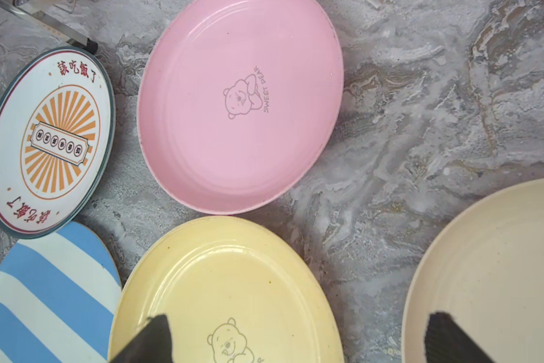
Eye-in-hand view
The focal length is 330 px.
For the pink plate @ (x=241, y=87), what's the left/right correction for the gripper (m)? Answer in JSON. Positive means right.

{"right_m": -0.049}

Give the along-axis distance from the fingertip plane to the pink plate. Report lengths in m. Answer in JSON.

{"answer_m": 0.240}

